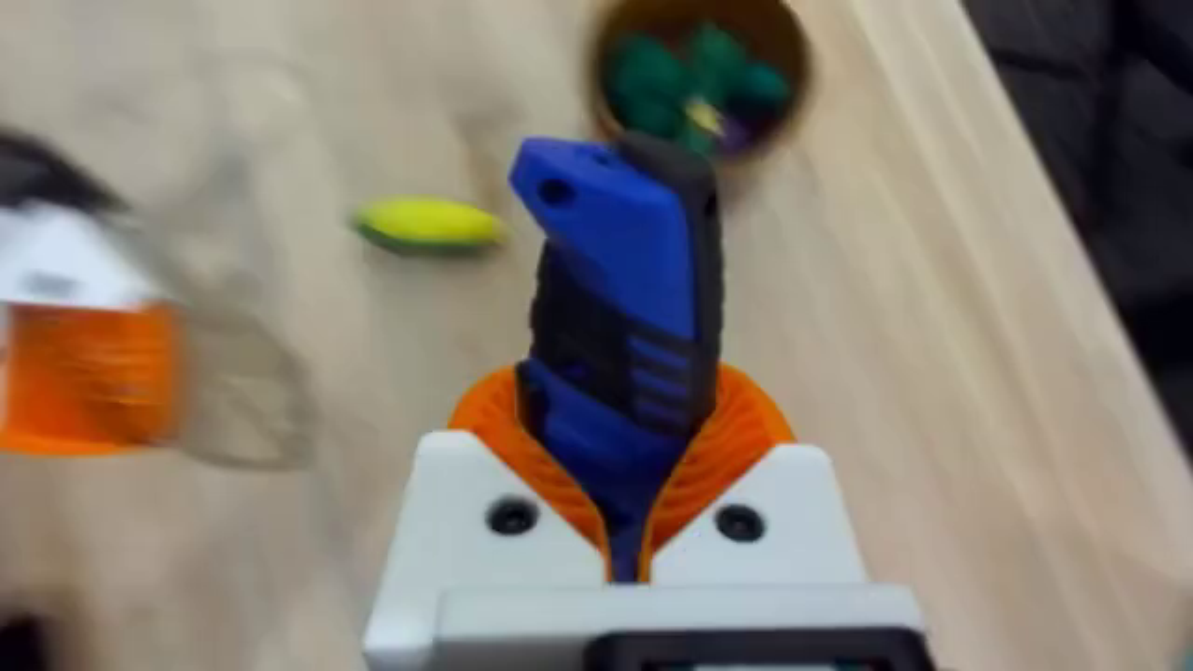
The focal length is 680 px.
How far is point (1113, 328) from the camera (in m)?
0.53
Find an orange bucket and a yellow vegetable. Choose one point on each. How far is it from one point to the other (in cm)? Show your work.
Orange bucket: at (703, 75), depth ≈ 46.2 cm
Yellow vegetable: at (429, 226), depth ≈ 43.9 cm
Gap in the image plane ≈ 20.8 cm
Depth gap = 46.2 - 43.9 = 2.3 cm
Distance = sqrt(gap in the image plane^2 + depth gap^2) = sqrt(20.8^2 + 2.3^2) = 20.9 cm
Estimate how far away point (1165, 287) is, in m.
1.43
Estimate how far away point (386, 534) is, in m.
0.43
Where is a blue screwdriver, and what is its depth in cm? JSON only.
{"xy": [616, 319], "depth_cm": 14.8}
